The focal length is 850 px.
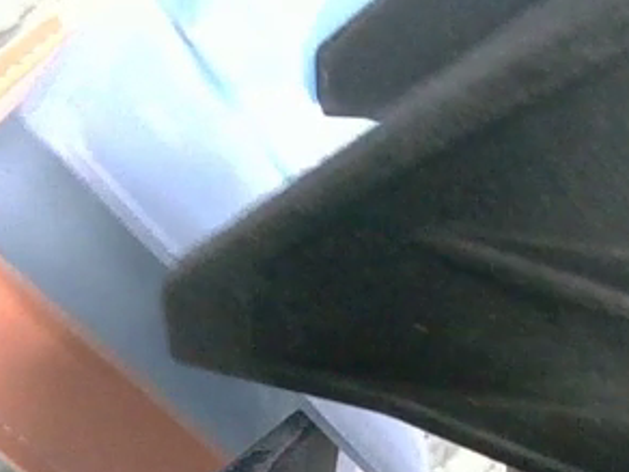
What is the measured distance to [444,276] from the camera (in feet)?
0.280

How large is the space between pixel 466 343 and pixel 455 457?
13.8 centimetres

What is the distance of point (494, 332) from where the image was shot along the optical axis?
0.285 feet

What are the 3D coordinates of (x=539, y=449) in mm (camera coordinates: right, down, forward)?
(24, 23, 87)

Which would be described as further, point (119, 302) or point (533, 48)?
point (119, 302)

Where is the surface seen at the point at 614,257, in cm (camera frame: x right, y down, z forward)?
(2.9, 0.2, 7.9)

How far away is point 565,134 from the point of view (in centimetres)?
7.5

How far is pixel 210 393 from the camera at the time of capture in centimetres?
16.4

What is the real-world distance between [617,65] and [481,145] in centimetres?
1.4

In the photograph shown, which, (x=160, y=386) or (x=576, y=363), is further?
(x=160, y=386)

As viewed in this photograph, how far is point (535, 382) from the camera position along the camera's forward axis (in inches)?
3.49

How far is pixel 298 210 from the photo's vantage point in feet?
0.286

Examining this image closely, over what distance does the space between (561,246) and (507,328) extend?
0.44 inches

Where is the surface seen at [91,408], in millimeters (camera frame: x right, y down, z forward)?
(-40, 32, 159)

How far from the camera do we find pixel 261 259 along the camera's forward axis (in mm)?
91

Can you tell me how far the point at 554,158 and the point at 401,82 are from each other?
0.288ft

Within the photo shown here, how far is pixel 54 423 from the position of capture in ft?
0.510

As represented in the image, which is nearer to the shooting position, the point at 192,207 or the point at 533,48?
the point at 533,48

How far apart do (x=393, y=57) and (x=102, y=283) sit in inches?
2.60

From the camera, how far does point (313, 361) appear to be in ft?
0.312

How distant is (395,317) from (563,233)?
0.020 m
